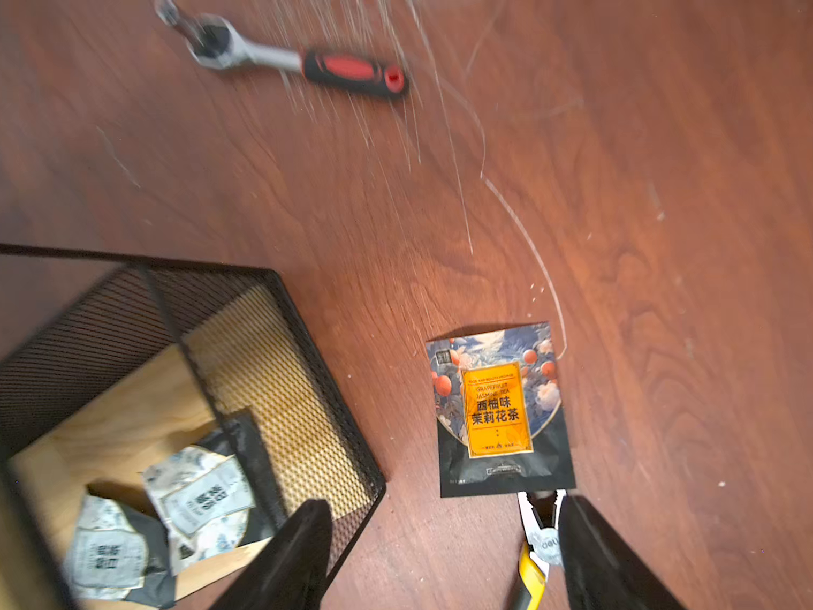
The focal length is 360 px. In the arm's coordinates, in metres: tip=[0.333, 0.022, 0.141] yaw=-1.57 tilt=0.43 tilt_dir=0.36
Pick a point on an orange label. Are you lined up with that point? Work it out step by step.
Orange label: at (497, 409)
Going straight down, the gripper lands at: (486, 397)
Gap right in the image ~ 0.007 m
Gap up in the image ~ -0.006 m
Image right, in the arm's axes = (cos(yaw), sin(yaw)) = (cos(-1.57), sin(-1.57)) = (0.001, -1.000)
Image up, in the arm's axes = (-sin(yaw), cos(yaw)) = (1.000, 0.001)
Move = gap right * image right + gap up * image up = 0.007 * (0.001, -1.000) + (-0.006) * (1.000, 0.001) = (-0.006, -0.007) m
Goal = tip + move = (0.333, 0.022) + (-0.006, -0.007) = (0.327, 0.015) m
Length of the move = sqrt((-0.006)**2 + (-0.007)**2) = 0.009 m
Lined up (within 0.02 m)? 0.009 < 0.02, so yes
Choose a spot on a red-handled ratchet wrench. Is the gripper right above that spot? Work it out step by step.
Red-handled ratchet wrench: at (295, 57)
Going straight down, the gripper lands at: (486, 397)
Gap right in the image ~ -0.119 m
Gap up in the image ~ 0.193 m
Image right, in the arm's axes = (cos(yaw), sin(yaw)) = (cos(-1.57), sin(-1.57)) = (0.001, -1.000)
Image up, in the arm's axes = (-sin(yaw), cos(yaw)) = (1.000, 0.001)
Move = gap right * image right + gap up * image up = -0.119 * (0.001, -1.000) + 0.193 * (1.000, 0.001) = (0.193, 0.119) m
Goal = tip + move = (0.333, 0.022) + (0.193, 0.119) = (0.526, 0.141) m
Length of the move = sqrt(0.193**2 + 0.119**2) = 0.227 m
Lined up (within 0.02 m)? 0.227 >= 0.02, so no
